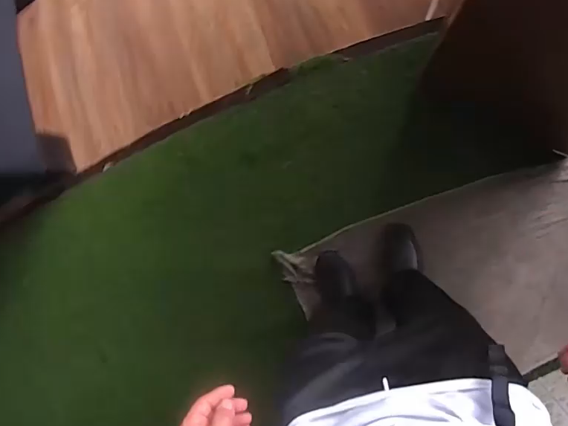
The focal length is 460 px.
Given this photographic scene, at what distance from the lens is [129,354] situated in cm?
138.0

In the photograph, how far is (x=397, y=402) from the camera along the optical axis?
1.496 ft

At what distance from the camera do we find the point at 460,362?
51.3cm

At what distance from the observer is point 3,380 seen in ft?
4.900

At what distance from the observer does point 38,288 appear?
1.401 meters

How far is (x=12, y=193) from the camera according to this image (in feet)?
4.451

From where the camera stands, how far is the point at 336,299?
1231 mm

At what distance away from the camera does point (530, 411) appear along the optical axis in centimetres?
41.8

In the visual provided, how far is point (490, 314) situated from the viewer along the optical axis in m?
1.179
